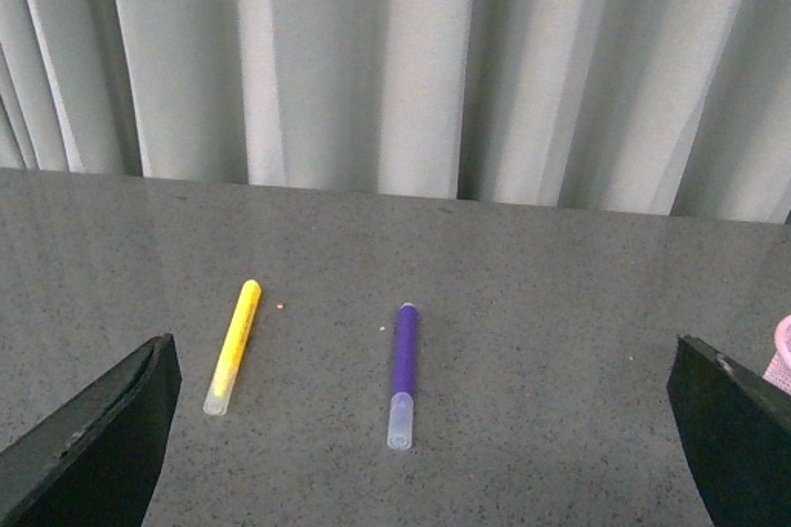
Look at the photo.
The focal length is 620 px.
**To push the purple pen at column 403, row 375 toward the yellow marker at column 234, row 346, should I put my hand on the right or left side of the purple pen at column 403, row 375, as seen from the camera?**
right

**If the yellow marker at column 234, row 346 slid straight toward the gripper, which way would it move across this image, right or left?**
right

